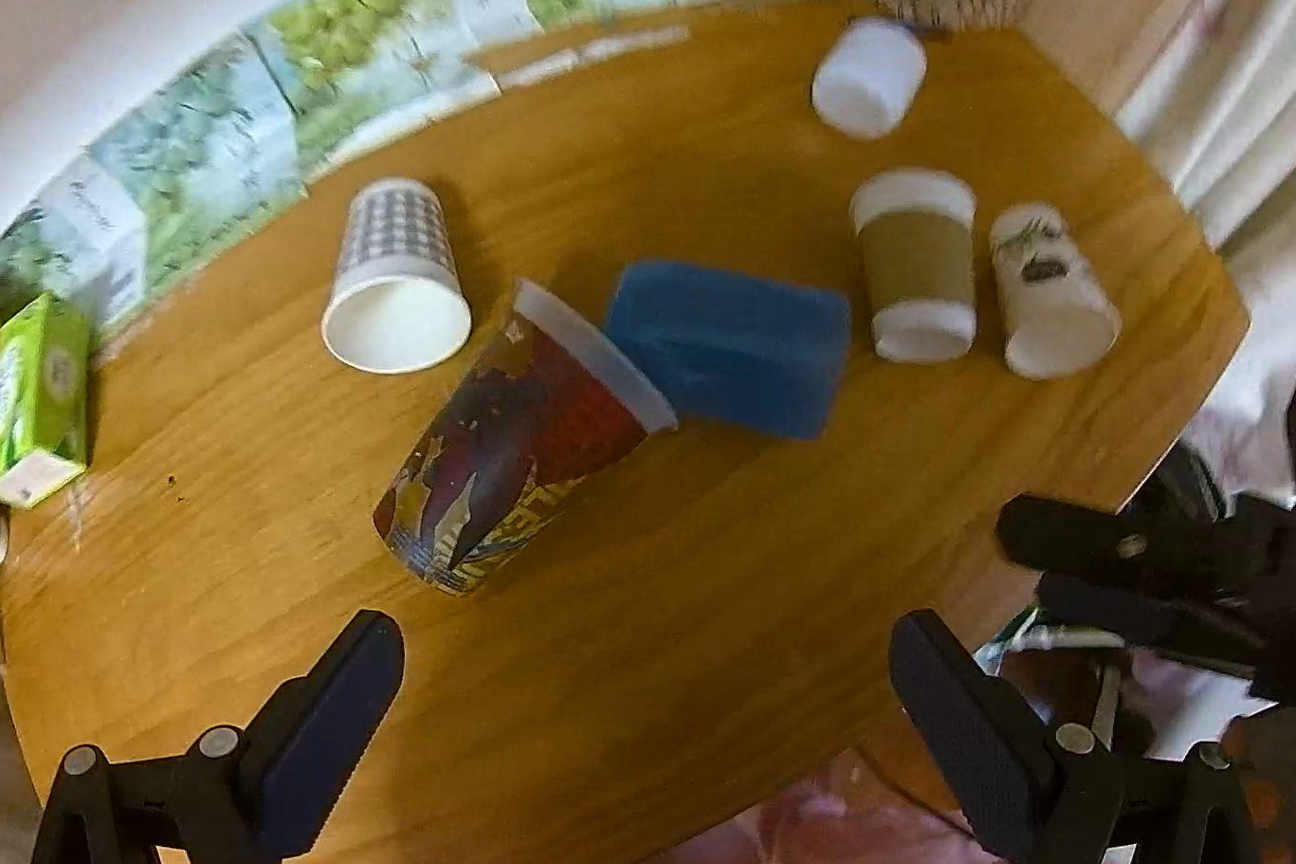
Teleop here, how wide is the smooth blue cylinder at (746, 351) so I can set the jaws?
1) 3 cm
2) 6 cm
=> 2) 6 cm
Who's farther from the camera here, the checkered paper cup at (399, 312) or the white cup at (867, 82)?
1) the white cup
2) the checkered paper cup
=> 1) the white cup
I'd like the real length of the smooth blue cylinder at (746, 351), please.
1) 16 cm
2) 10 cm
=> 2) 10 cm
